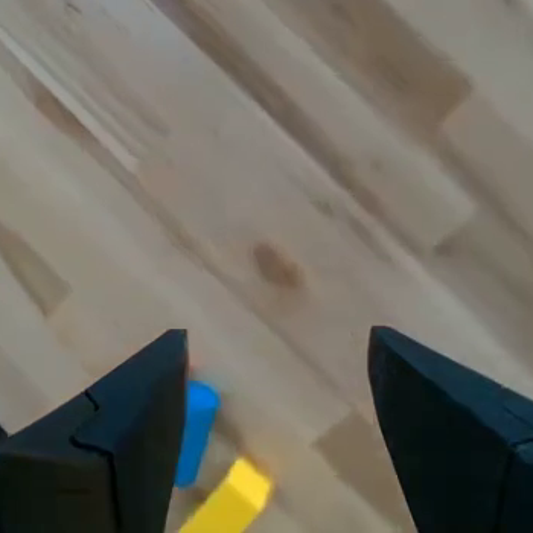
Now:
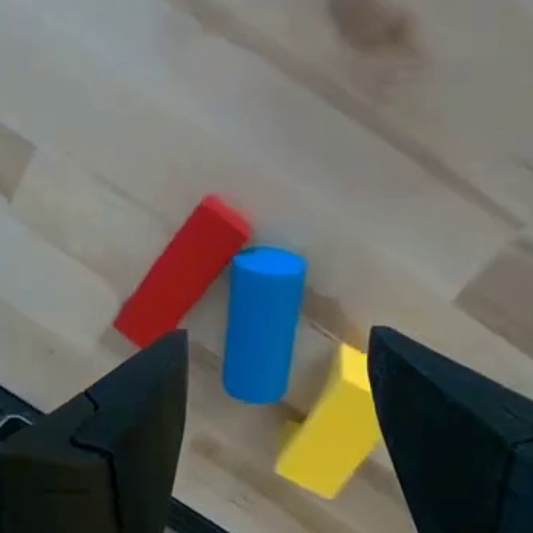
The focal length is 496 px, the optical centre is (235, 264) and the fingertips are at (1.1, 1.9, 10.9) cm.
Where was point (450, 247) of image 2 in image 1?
[312, 409]
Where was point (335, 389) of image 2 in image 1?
[220, 488]
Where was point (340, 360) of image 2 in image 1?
[231, 468]
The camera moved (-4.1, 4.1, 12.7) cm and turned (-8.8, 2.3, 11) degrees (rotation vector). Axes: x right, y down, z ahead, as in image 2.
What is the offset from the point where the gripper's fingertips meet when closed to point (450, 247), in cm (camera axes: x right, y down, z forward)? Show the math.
Match in image 1: (312, 409)
Lens distortion: small
Corrected for the turn = (312, 409) rotated by (8.8, -2.3, -11) degrees = (308, 314)
Parallax in x = 308 − 450 = -142 px
Pixels from centre = 308 − 235 = 73 px
Depth = (focal length × move right − pixels from centre × move ahead) / parallax = (496 × (-4.1) − 73 × 12.7) / (-142) = (-2033.6 − 927.1) / (-142) = -2960.7 / (-142) = 20.8 cm
Right of the camera = (x − centre x) × depth / focal length = (450 − 235) × 20.8 / 496 = 9.0 cm
Down from the camera = (y − centre y) × depth / focal length = (247 − 264) × 20.8 / 496 = -0.7 cm
From the fingertips = (right, down, depth) − fingertips = (9.0, -0.7, 20.8) − (1.1, 1.9, 10.9) = (7.9, -2.6, 9.9) cm
Is that point where the fingertips would close? no
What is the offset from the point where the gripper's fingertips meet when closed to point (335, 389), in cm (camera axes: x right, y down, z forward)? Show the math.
Match in image 1: (220, 488)
Lens distortion: small
Corrected for the turn = (220, 488) rotated by (8.8, -2.3, -11) degrees = (235, 403)
Parallax in x = 235 − 335 = -100 px
Pixels from centre = 235 − 235 = 0 px
Depth = (focal length × move right − pixels from centre × move ahead) / parallax = (496 × (-4.1) − 0 × 12.7) / (-100) = (-2033.6 − 0) / (-100) = -2033.6 / (-100) = 20.3 cm
Right of the camera = (x − centre x) × depth / focal length = (335 − 235) × 20.3 / 496 = 4.1 cm
Down from the camera = (y − centre y) × depth / focal length = (389 − 264) × 20.3 / 496 = 5.1 cm
From the fingertips = (right, down, depth) − fingertips = (4.1, 5.1, 20.3) − (1.1, 1.9, 10.9) = (3.0, 3.2, 9.4) cm
Is that point where the fingertips would close? no
